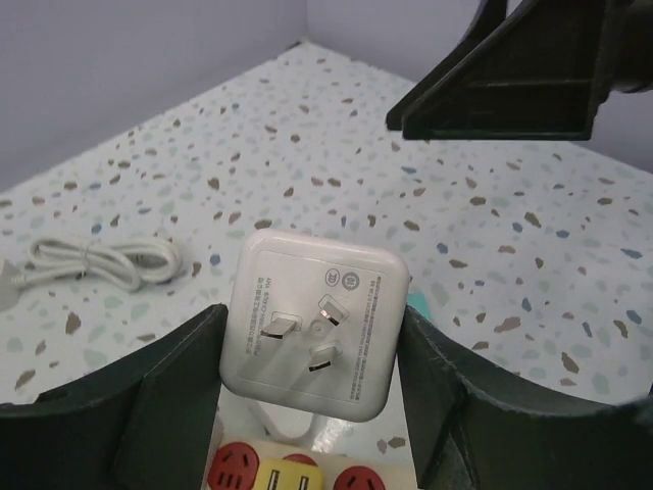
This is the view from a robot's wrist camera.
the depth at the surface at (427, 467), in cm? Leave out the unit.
10.2

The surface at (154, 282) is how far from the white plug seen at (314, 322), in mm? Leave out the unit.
344

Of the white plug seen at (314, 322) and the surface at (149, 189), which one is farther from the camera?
surface at (149, 189)

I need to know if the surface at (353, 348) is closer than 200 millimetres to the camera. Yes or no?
yes

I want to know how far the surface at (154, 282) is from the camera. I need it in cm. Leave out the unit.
41.8

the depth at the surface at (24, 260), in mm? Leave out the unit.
437

